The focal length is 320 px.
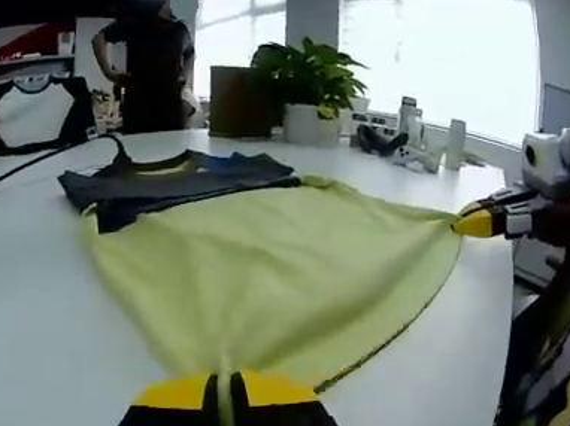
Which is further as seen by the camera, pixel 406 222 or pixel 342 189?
pixel 342 189

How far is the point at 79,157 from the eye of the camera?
592 millimetres

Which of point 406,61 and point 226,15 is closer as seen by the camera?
point 406,61

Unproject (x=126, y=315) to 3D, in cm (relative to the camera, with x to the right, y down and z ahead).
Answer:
(-8.4, 5.5, 14.6)

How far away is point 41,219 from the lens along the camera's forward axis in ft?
0.813

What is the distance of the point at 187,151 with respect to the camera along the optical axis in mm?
502

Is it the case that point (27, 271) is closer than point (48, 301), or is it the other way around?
point (48, 301)

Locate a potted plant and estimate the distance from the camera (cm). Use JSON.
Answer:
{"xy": [305, 81], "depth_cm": 94.4}

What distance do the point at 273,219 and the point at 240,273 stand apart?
0.107 m

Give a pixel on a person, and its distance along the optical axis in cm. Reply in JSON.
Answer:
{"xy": [151, 58], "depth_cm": 151.2}

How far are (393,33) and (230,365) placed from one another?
9.101ft

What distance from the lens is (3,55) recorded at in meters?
2.831

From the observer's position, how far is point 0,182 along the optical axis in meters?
0.370

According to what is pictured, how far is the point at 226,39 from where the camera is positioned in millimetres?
3521

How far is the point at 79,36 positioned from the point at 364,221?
5396mm

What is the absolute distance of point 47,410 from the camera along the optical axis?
77mm

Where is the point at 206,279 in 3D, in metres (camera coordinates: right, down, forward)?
(-0.045, 0.039, 0.177)

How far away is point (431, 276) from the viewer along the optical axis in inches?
8.73

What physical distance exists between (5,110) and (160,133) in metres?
0.605
